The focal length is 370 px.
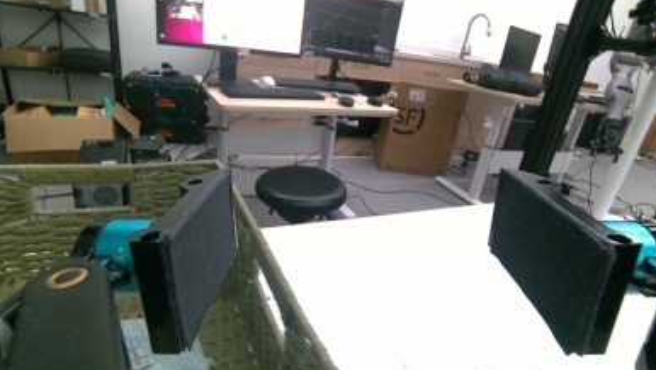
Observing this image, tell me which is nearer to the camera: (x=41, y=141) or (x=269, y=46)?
(x=269, y=46)

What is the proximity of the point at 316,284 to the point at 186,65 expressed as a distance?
2.829 m

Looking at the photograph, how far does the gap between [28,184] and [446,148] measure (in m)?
2.704

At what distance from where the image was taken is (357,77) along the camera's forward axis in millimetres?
2751

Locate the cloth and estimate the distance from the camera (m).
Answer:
(164, 367), 0.294 m

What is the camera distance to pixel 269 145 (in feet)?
6.440

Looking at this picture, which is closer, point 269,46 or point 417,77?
point 269,46

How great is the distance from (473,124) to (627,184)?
1623mm

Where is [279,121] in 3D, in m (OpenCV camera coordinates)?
(-0.324, -0.426, 2.477)

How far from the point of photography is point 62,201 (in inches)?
70.29

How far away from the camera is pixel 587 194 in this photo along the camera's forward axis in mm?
2599

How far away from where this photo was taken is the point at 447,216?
2.074ft

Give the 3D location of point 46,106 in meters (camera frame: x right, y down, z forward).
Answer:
(-1.678, -0.471, 2.201)

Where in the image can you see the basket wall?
(269,309)

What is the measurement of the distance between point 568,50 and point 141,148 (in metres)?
1.687

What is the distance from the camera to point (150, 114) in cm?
257.0

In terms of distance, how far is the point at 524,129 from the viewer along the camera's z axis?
292.1cm

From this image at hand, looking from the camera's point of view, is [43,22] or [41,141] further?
[43,22]

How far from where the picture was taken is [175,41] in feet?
4.873
